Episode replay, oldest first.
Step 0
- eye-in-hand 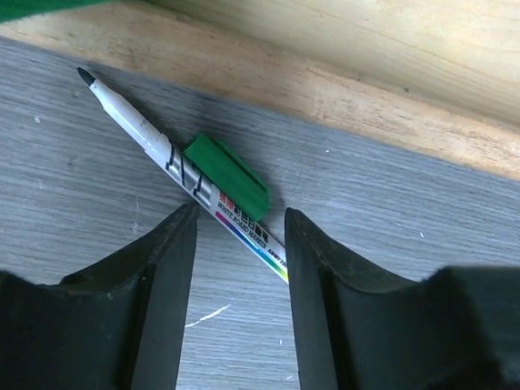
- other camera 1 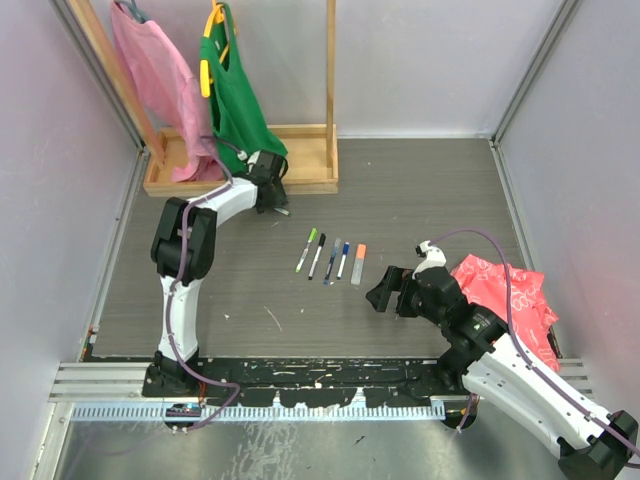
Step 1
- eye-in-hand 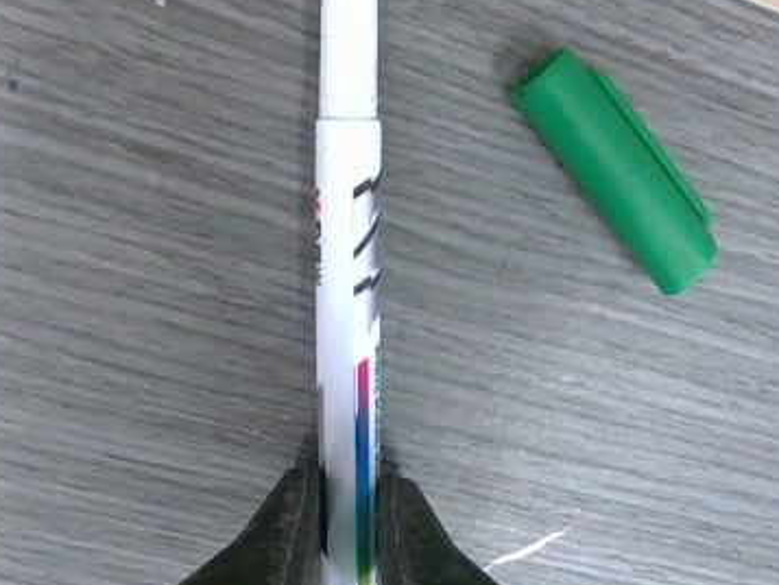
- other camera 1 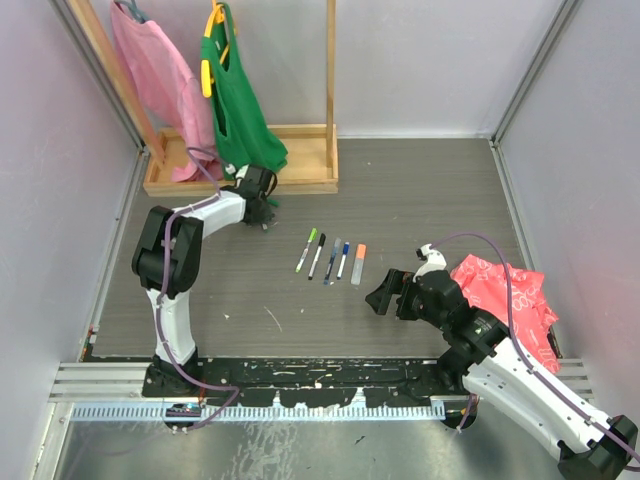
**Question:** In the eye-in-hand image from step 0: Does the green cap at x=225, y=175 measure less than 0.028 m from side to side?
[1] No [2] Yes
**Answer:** [2]

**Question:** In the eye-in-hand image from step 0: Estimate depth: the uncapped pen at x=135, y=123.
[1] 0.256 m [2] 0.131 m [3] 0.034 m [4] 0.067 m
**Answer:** [2]

